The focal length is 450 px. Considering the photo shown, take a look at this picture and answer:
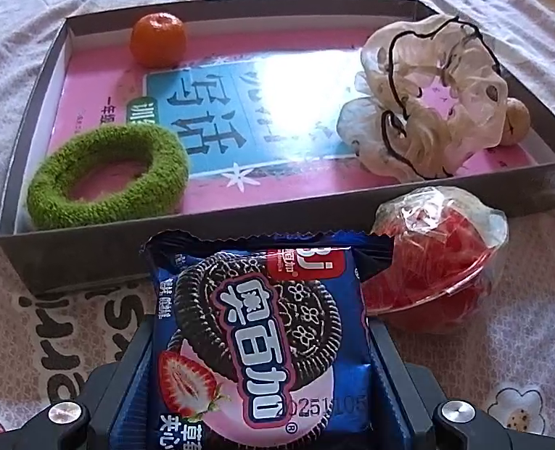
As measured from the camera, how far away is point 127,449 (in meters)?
0.078

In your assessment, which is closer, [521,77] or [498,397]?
[498,397]

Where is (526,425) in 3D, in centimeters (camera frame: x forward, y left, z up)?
(14.7, -10.0, -8.1)

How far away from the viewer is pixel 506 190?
203mm

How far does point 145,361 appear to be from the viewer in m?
0.096

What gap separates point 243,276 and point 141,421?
42 mm

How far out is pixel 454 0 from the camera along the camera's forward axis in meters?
0.439

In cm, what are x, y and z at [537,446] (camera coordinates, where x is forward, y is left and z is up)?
(7.0, -5.2, -4.4)

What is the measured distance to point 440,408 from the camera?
0.080 meters

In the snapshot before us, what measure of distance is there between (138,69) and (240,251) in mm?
231

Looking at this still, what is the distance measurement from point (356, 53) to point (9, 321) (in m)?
0.292

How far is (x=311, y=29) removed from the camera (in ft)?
1.130

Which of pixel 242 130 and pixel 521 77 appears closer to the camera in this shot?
pixel 242 130

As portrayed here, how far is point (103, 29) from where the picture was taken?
0.304 meters

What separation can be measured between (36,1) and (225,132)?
29.7 cm

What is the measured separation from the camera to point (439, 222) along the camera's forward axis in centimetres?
14.6

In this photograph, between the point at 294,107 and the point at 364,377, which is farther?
the point at 294,107

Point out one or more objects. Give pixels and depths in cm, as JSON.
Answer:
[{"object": "cookie packet", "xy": [263, 351], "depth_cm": 9.9}]
